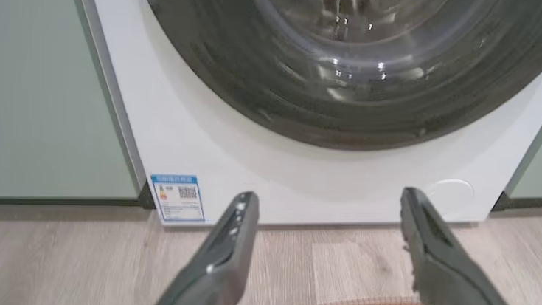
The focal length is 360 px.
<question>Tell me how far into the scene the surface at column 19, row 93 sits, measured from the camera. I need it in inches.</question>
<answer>20 in.</answer>
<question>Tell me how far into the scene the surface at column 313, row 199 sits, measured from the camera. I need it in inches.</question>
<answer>24 in.</answer>
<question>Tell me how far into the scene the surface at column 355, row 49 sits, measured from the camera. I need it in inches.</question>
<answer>18 in.</answer>
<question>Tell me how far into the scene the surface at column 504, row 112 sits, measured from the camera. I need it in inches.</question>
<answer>19 in.</answer>
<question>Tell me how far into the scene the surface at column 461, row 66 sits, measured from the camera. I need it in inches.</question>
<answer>17 in.</answer>
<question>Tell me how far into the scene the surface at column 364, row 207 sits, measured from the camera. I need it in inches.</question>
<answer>25 in.</answer>
